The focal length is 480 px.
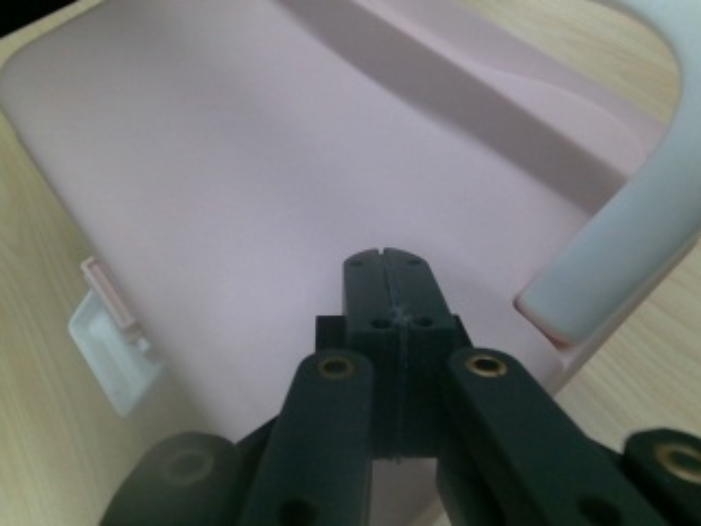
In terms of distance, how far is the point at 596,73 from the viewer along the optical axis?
34.9 cm

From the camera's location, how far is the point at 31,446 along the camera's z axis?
9.97 inches

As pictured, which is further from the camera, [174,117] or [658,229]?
[174,117]

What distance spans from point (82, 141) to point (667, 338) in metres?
0.291

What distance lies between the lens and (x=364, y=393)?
0.216 feet

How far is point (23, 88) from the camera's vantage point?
0.549 feet

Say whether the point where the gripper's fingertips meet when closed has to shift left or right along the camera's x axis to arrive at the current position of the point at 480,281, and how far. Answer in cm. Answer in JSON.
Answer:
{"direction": "right", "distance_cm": 2.4}

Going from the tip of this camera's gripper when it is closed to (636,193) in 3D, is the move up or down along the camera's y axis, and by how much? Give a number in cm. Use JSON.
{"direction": "up", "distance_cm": 1.8}

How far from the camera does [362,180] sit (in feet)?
0.440

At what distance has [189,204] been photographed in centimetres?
13.7

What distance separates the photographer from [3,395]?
268 millimetres

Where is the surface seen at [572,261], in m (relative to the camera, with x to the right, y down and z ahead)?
(0.043, 0.000, 0.094)

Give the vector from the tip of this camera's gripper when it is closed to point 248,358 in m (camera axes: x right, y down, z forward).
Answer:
(-0.029, 0.015, -0.006)

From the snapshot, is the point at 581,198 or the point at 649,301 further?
the point at 649,301

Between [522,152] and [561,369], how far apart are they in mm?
61

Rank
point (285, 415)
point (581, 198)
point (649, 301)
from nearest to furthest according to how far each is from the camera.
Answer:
point (285, 415) < point (581, 198) < point (649, 301)

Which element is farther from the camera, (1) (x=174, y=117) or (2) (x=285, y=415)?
(1) (x=174, y=117)

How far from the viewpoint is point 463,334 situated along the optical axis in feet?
0.275

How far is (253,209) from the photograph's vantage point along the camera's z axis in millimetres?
133

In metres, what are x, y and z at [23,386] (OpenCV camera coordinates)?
(-0.190, 0.072, 0.269)

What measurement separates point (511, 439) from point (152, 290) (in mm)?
97

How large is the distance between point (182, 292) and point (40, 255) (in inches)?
9.94

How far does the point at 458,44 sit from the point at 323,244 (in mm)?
93

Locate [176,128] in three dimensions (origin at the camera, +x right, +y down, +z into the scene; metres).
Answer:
(-0.059, -0.046, 0.159)

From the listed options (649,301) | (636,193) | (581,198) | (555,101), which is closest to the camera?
(636,193)

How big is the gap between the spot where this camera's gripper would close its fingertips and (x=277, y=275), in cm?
2.5

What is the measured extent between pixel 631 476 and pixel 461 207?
0.254 feet
